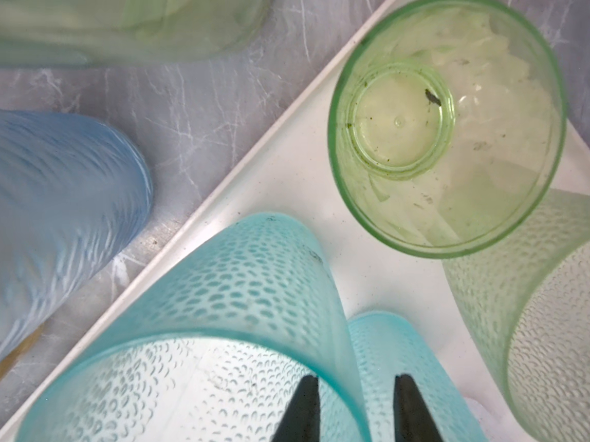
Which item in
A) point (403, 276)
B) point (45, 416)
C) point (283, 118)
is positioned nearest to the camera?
point (45, 416)

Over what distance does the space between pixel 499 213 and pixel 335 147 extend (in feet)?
0.198

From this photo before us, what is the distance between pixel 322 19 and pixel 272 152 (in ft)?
0.214

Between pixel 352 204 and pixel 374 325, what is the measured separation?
0.334 feet

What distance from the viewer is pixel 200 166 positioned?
0.187m

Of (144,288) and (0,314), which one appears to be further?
(144,288)

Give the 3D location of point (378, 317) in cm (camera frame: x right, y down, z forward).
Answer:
(4.8, 5.1, 19.3)

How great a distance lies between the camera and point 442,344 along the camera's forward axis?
205 millimetres

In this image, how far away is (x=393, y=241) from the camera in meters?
0.106

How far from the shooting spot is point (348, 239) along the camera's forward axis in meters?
0.190

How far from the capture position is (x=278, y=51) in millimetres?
167

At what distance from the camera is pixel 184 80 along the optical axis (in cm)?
17.5

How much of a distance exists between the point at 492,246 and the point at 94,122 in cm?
17.7

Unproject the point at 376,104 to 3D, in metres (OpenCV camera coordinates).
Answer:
(0.041, -0.055, 0.165)

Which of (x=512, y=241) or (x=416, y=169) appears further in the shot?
(x=416, y=169)

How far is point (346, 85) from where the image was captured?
94 millimetres

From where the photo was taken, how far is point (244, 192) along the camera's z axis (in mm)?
186
